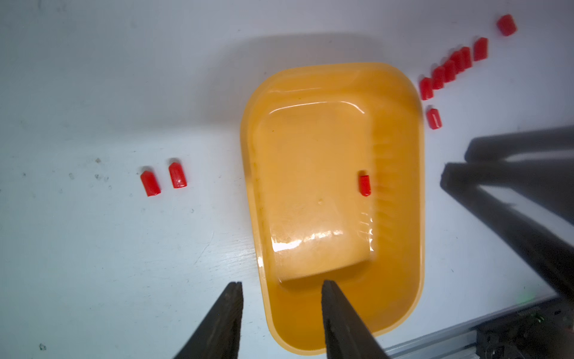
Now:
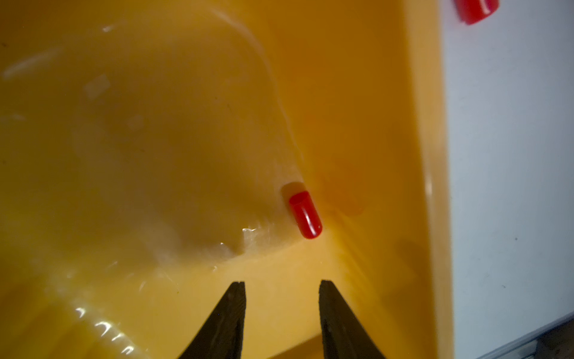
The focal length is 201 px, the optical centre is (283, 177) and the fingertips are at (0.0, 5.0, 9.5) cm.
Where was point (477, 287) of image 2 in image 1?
[438, 265]
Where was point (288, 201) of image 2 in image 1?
[359, 177]
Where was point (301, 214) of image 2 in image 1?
[363, 184]
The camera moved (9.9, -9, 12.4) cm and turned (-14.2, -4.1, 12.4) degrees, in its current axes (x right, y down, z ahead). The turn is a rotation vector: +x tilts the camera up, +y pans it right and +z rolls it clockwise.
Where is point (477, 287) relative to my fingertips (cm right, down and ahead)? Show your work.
In image 1: (438, 265)
Lens distortion: small
With the camera's turn undone = (438, 265) rotated by (14.2, 4.1, -12.4) degrees = (463, 178)
Disparity in y = 178 - 287 = -109 px
Pixels from centre = 178 - 177 = 1 px
Depth = (focal length * move down - pixels from centre * move ahead) / disparity = (201 * (-9) - 1 * 12.4) / (-109) = (-1809 - 12.4) / (-109) = -1821.4 / (-109) = 16.7 cm
Right of the camera ~ 16.1 cm
Down from the camera ~ 8.6 cm
From the fingertips = (right, down, depth) - fingertips = (16.1, 8.6, 16.7) - (0.0, 5.0, 9.5) = (16.1, 3.6, 7.2) cm
Would the fingertips close on that exact spot? no
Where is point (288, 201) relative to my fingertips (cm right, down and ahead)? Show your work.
In image 1: (359, 177)
Lens distortion: small
With the camera's turn undone = (359, 177) rotated by (14.2, 4.1, -12.4) degrees = (372, 106)
Disparity in y = 106 - 201 = -95 px
Pixels from centre = 106 - 177 = -71 px
Depth = (focal length * move down - pixels from centre * move ahead) / disparity = (201 * (-9) - (-71) * 12.4) / (-95) = (-1809 - (-880.4)) / (-95) = -928.6 / (-95) = 9.8 cm
Right of the camera = (x - centre x) * depth / focal length = (288 - 283) * 9.8 / 201 = 0.2 cm
Down from the camera = (y - centre y) * depth / focal length = (201 - 177) * 9.8 / 201 = 1.2 cm
From the fingertips = (right, down, depth) - fingertips = (0.2, 1.2, 9.8) - (0.0, 5.0, 9.5) = (0.2, -3.8, 0.3) cm
Would the fingertips close on that exact spot? no
